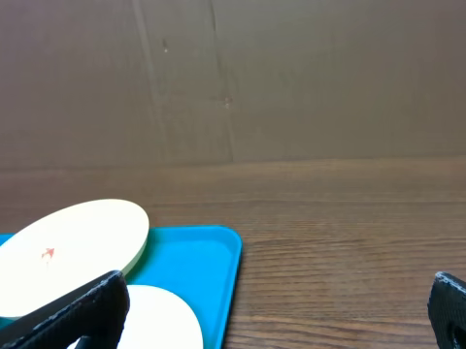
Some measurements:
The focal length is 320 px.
Suppose a robot drags the yellow-green plate near (61, 256) a little to the left. Relative to the image, is that toward the centre or away from the centre?
[A] toward the centre
[B] away from the centre
=> B
Suppose the yellow-green plate near (61, 256) moved straight down the image without any sideways drift. Would it end up in the left half of the frame?
[A] no
[B] yes
=> B
